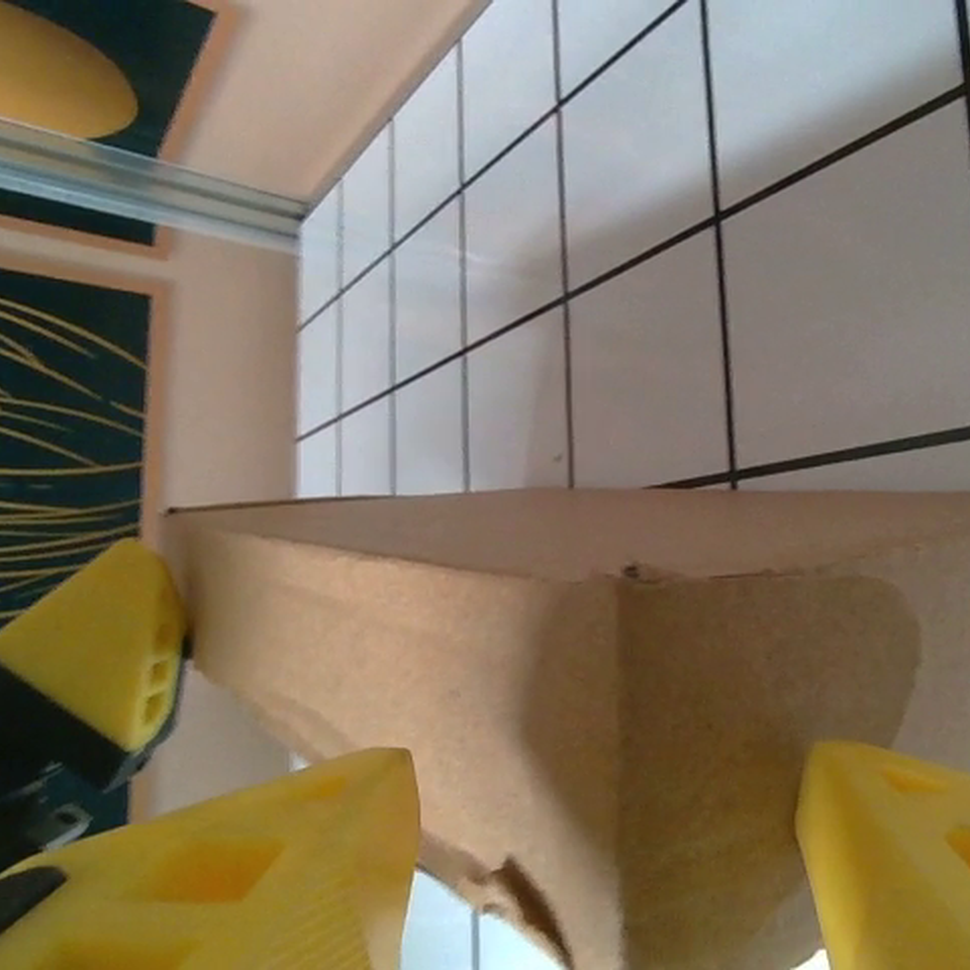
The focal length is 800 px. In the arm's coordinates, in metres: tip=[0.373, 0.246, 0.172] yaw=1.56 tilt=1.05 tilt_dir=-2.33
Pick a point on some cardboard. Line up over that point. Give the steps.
Cardboard: pixel (607, 671)
Where the gripper would land: (613, 788)
Error right in the image: about 0.012 m
Error up in the image: about 0.014 m
Image right, in the arm's axes = (cos(yaw), sin(yaw)) = (cos(1.56), sin(1.56)) = (0.011, 1.000)
Image up, in the arm's axes = (-sin(yaw), cos(yaw)) = (-1.000, 0.011)
Move = error right * image right + error up * image up = 0.012 * (0.011, 1.000) + 0.014 * (-1.000, 0.011) = (-0.014, 0.012) m
New position = tip + move = (0.373, 0.246) + (-0.014, 0.012) = (0.359, 0.258) m
Length of the move = sqrt((-0.014)^2 + 0.012^2) = 0.018 m
Lined up to begin with (within 0.02 m)? 0.018 < 0.02, so yes
